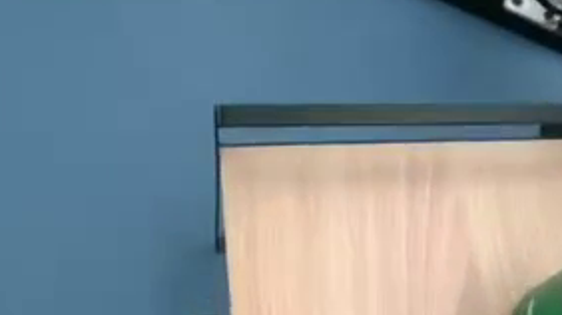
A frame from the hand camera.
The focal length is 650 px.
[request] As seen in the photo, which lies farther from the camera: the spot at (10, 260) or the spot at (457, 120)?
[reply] spot at (10, 260)
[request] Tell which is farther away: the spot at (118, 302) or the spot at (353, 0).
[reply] spot at (353, 0)
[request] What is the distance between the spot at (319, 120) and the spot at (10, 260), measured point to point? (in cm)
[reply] 25.2
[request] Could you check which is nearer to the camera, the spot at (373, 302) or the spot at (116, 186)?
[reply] spot at (373, 302)
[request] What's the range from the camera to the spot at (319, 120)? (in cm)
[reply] 28.9
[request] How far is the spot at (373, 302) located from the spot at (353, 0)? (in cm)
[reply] 33.6
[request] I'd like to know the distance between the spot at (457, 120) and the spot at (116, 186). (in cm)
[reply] 25.8
